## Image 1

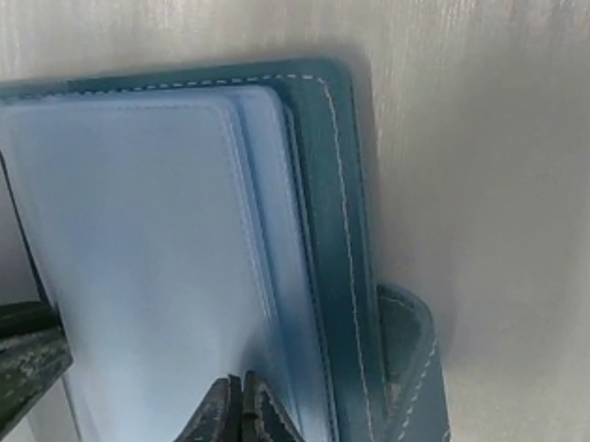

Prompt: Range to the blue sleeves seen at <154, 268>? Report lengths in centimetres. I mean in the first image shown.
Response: The camera sees the blue sleeves seen at <154, 268> at a depth of 14.4cm.

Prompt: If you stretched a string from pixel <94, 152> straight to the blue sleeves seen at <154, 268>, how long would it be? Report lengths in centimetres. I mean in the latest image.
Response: Measured in 3D, the distance from pixel <94, 152> to the blue sleeves seen at <154, 268> is 2.5cm.

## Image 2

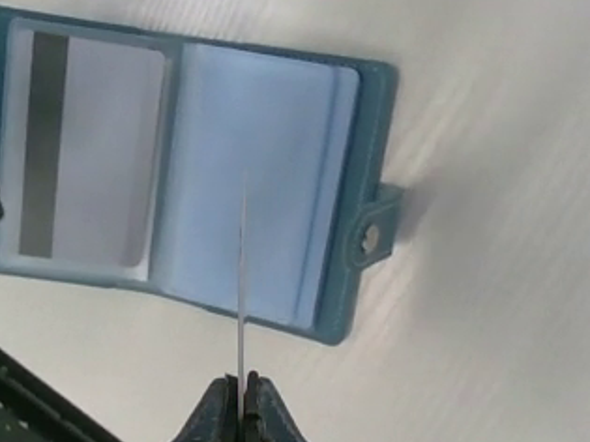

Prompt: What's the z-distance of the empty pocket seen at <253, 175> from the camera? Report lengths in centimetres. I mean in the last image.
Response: Measured from the camera, the empty pocket seen at <253, 175> is 27.5cm away.

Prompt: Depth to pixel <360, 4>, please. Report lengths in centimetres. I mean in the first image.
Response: Seen from the camera, pixel <360, 4> lies at a depth of 12.0cm.

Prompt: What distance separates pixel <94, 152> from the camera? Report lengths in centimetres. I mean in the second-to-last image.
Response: The distance from the camera to pixel <94, 152> is 13.9cm.

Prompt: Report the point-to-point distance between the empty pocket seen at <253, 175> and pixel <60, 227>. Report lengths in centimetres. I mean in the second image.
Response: The estimated distance from pixel <60, 227> to the empty pocket seen at <253, 175> is 8.0cm.

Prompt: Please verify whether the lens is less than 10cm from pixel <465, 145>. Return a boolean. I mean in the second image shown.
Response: false

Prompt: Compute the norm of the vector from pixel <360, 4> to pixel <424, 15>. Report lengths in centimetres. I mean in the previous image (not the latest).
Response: Pixel <424, 15> lies at a distance from pixel <360, 4> of about 1.0cm.

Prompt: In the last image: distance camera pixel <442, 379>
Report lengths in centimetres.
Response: The z-distance from the camera to pixel <442, 379> is 26.7cm.

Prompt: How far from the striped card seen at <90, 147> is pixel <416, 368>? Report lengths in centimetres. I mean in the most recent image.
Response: A straight line from pixel <416, 368> to the striped card seen at <90, 147> would be 14.9cm long.

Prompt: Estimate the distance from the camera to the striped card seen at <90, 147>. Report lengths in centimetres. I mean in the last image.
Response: From the lens, the striped card seen at <90, 147> is about 28.2cm away.

